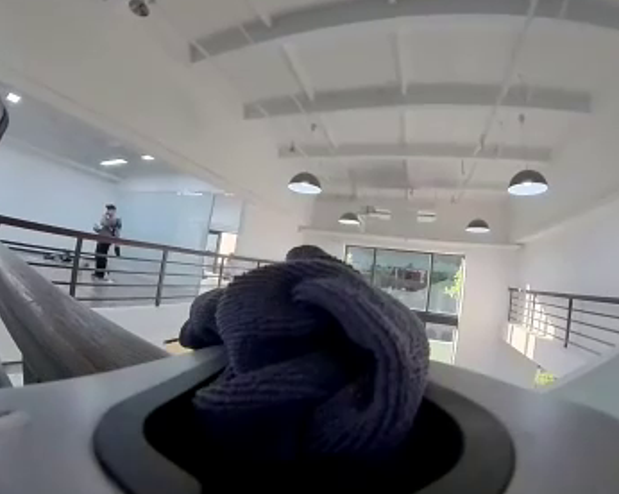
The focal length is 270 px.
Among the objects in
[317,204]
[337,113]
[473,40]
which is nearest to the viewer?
[473,40]

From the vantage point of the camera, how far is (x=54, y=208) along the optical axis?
478.5 cm

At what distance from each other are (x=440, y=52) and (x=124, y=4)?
358.2 centimetres

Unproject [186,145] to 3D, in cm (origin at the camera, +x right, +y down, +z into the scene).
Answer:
(-173.9, -140.9, 345.0)

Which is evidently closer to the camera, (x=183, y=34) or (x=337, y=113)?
(x=183, y=34)

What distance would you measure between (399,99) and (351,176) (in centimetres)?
269.9

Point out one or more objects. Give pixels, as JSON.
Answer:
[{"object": "handrail", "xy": [45, 315]}, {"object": "cloth", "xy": [313, 355]}]

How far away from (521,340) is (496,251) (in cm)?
215.7

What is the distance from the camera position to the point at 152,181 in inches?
225.95

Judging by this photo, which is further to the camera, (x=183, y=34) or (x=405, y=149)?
(x=405, y=149)

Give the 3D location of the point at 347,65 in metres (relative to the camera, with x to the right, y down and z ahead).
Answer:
(0.505, -2.324, 3.006)

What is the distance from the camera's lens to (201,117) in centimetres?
356.4

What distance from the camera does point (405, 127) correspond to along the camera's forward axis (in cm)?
400.1

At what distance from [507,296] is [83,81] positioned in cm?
847.3

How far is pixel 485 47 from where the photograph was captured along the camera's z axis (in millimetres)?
2212

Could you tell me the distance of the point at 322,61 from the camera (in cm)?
300.4

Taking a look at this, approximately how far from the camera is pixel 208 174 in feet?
12.89

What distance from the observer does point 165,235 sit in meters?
5.70
